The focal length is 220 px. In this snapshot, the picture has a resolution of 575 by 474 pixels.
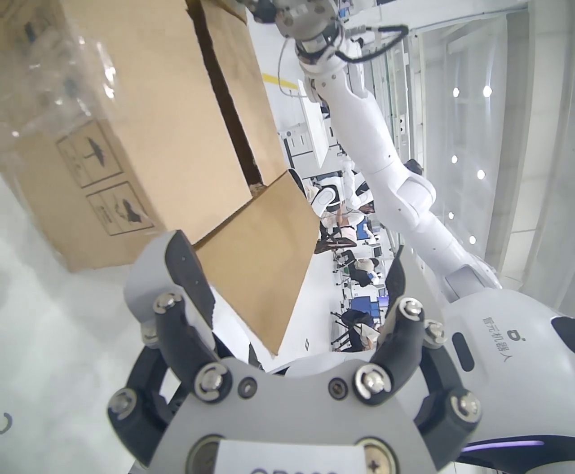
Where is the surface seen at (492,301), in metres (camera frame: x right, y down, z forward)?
(0.371, 0.121, 0.380)

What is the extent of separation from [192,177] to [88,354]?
0.224 m

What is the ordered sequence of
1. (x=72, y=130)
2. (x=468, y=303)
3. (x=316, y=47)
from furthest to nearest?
(x=468, y=303)
(x=316, y=47)
(x=72, y=130)

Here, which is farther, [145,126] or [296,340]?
[296,340]

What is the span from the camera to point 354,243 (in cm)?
309.5

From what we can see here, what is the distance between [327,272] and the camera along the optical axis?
446.6cm

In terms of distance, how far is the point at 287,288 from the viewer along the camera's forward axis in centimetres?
23.7

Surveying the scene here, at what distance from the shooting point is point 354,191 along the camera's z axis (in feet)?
5.852

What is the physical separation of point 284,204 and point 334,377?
269mm

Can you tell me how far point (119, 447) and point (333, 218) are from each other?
269.0 cm

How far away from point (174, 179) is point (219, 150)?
0.060 meters

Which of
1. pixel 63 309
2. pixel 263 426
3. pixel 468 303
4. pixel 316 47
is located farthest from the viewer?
pixel 468 303

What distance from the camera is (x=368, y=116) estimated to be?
35.1 cm

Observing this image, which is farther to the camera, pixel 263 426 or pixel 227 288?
pixel 227 288

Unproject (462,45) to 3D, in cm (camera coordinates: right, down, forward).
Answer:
(373.0, -423.7, 423.9)

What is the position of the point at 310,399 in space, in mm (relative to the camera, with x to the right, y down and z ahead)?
(4, 42, 54)

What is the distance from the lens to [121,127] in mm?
122

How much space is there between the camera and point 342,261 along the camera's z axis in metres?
5.238

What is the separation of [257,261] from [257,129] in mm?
168

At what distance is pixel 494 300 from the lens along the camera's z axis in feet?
1.248

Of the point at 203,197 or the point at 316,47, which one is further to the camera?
the point at 316,47

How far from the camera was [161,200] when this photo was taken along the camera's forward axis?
0.464 ft

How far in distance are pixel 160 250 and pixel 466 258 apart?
0.594 metres
